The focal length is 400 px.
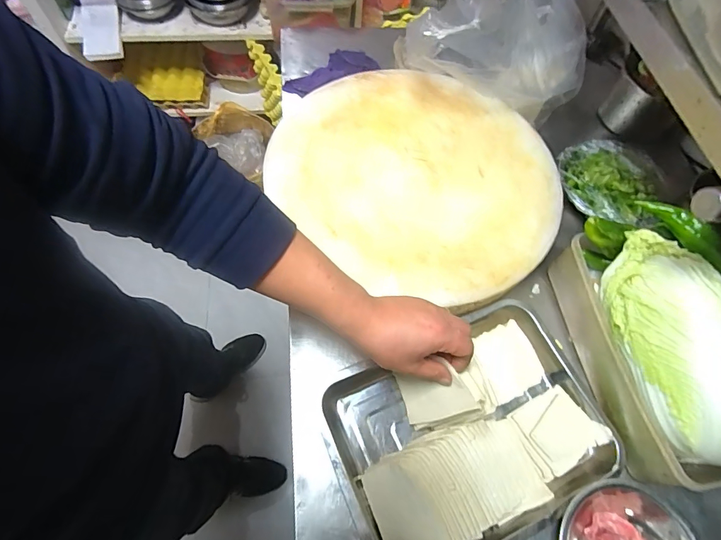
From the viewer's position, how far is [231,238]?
36.5 cm

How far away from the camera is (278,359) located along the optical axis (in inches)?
53.50

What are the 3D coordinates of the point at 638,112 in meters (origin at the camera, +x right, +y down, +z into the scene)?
(0.563, -0.320, 0.806)

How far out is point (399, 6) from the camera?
1186mm

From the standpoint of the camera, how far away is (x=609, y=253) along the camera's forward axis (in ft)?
1.803

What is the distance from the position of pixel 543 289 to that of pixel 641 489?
28.8 cm

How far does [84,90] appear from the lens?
261 mm

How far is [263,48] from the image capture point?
113.8 cm

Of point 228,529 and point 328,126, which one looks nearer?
point 328,126

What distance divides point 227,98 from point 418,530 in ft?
4.796

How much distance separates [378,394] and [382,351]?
5.98 inches

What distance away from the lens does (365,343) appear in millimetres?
420

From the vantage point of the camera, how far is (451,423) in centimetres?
50.1

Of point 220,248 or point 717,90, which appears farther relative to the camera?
point 717,90

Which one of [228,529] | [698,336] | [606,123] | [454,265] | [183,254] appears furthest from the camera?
[228,529]

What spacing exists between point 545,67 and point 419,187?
14.32 inches

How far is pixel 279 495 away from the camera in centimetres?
117.5

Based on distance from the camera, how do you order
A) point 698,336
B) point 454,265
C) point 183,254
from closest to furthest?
1. point 183,254
2. point 698,336
3. point 454,265

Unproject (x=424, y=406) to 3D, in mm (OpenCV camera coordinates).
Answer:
(81, 175, 508)

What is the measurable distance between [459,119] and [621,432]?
521mm

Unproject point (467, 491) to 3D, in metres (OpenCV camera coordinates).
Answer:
(0.123, 0.254, 0.457)

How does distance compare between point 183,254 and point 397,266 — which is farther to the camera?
point 397,266

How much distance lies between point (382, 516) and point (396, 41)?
89.8 centimetres
